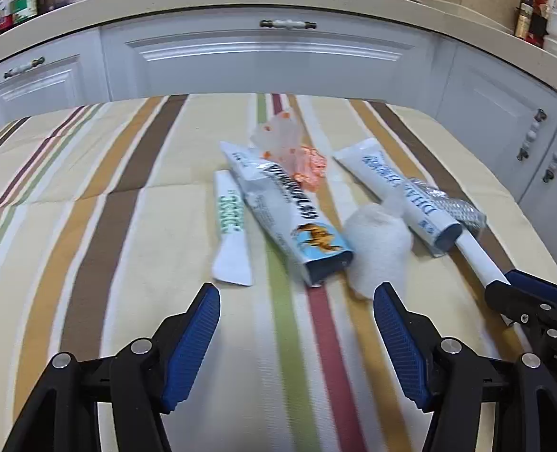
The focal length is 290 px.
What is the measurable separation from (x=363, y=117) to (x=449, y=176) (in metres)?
0.140

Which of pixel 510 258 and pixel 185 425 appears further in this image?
pixel 510 258

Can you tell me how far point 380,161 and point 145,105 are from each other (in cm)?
31.4

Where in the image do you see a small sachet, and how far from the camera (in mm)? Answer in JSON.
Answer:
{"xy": [230, 222], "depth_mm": 182}

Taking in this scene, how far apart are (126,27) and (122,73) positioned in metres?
0.104

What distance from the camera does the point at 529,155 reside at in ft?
1.357

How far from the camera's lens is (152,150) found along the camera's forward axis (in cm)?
26.2

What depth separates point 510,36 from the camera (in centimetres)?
35.0

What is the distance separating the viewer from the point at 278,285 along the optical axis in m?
0.165

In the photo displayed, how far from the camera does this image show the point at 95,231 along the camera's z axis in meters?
0.185

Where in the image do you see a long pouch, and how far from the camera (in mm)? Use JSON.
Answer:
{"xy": [292, 217], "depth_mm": 163}

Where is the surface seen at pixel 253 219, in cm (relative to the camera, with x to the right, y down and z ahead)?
(-1.7, -0.5, 20.2)

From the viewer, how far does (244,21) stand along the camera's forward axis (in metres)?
0.482

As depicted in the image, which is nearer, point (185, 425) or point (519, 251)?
point (185, 425)

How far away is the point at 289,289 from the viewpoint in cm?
16.4

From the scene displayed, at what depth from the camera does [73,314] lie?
138 millimetres

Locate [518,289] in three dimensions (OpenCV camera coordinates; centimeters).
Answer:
(13.6, 3.8, 12.3)

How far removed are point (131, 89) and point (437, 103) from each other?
763 millimetres

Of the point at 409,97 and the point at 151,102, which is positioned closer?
the point at 151,102
